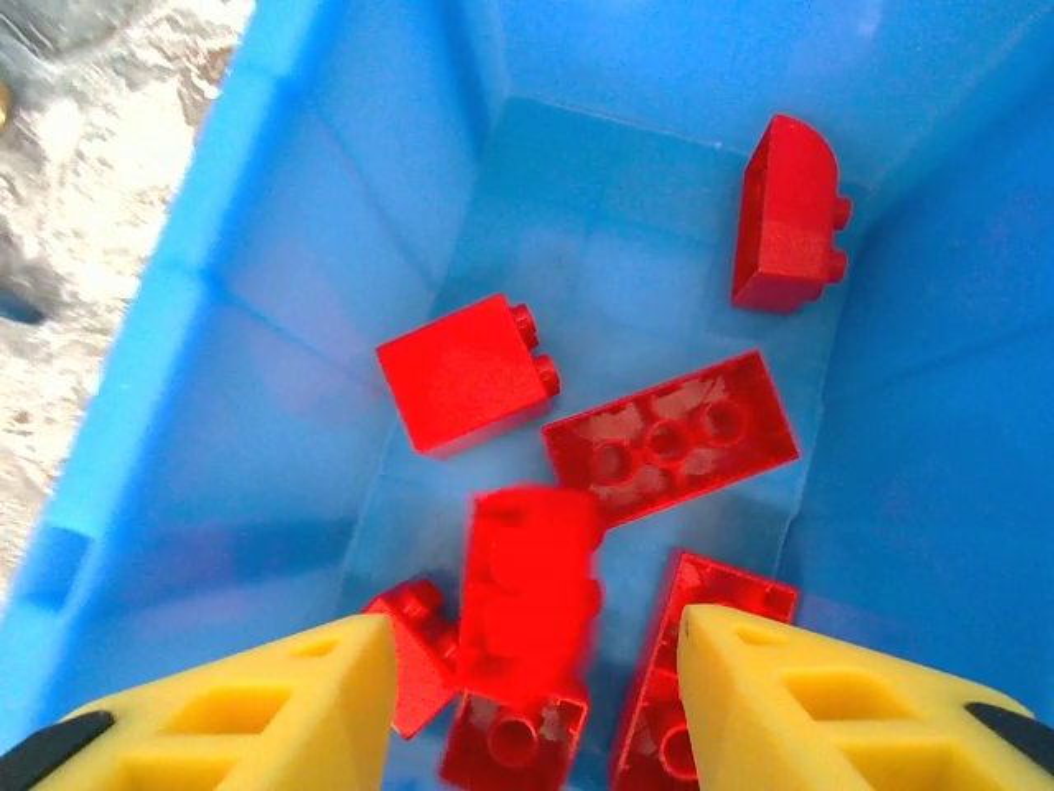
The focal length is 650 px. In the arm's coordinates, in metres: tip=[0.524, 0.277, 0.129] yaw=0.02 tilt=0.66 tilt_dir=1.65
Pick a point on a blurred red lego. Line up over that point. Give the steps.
Blurred red lego: at (527, 585)
Spot straight below the gripper: (548, 603)
Error right in the picture ~ -0.005 m
Error up in the picture ~ 0.004 m
Picture right, in the arm's axes = (cos(yaw), sin(yaw)) = (cos(0.02), sin(0.02)) = (1.000, 0.020)
Picture up, in the arm's axes = (-sin(yaw), cos(yaw)) = (-0.020, 1.000)
Move = error right * picture right + error up * picture up = -0.005 * (1.000, 0.020) + 0.004 * (-0.020, 1.000) = (-0.005, 0.004) m
Goal = tip + move = (0.524, 0.277) + (-0.005, 0.004) = (0.519, 0.281) m
Length of the move = sqrt((-0.005)**2 + 0.004**2) = 0.006 m
Lined up to begin with (within 0.02 m)? 0.006 < 0.02, so yes
